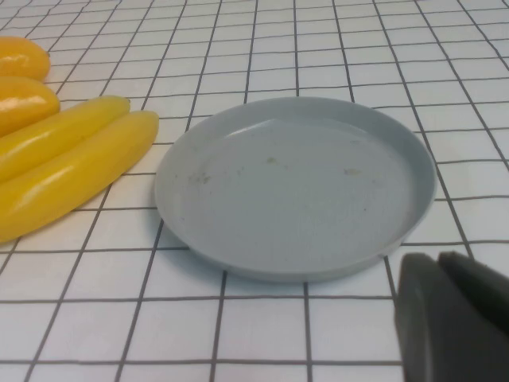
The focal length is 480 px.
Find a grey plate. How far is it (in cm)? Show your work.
Pixel: (301, 189)
Edges: (155, 189), (435, 189)
Apparent span = 435 - 155 = 280 px
True span ≈ 18.8 cm
Distance from the camera = focal length · true span / apparent span = 480 · 18.8 / 280 = 32.2 cm
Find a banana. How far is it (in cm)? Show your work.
Pixel: (50, 190)
Edges: (64, 153), (89, 198)
Apparent span = √((89 - 64)² + (198 - 153)²) = 51 px
True span ≈ 3.8 cm
Distance from the camera = focal length · true span / apparent span = 480 · 3.8 / 51 = 35.8 cm
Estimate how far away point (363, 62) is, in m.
0.487
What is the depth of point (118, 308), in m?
0.288
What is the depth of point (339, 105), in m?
0.402
